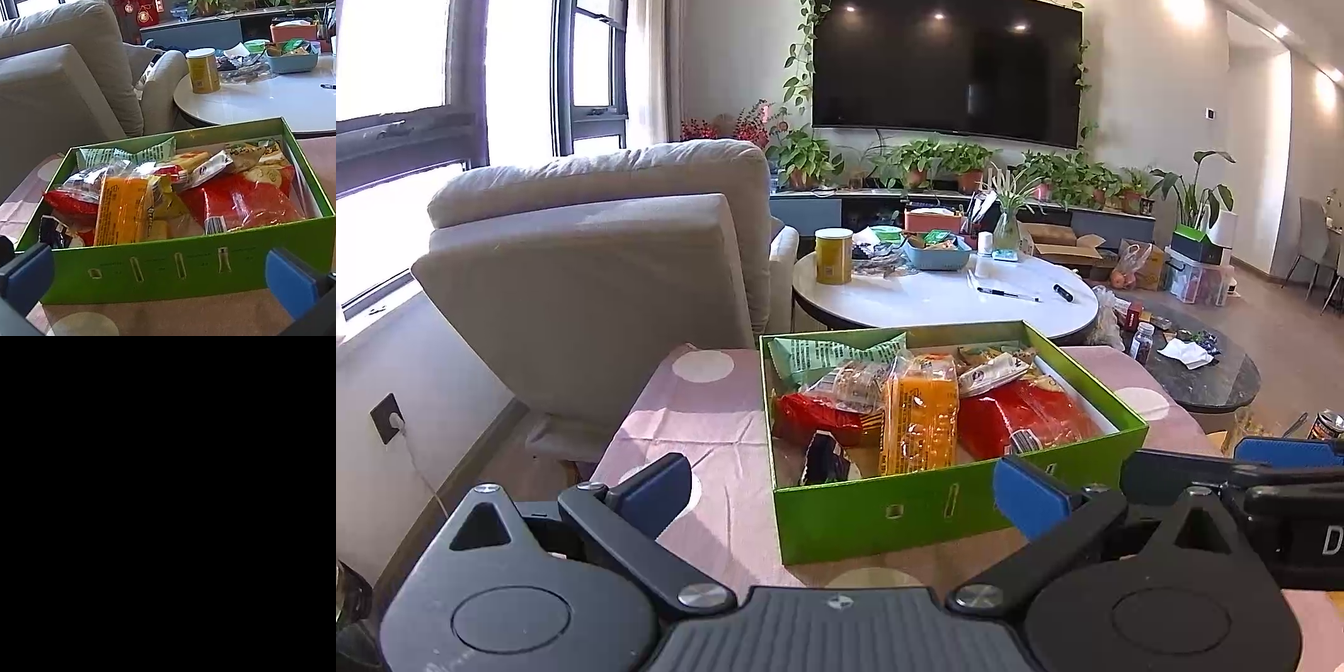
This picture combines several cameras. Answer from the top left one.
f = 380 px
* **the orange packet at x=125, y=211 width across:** 47 millimetres.
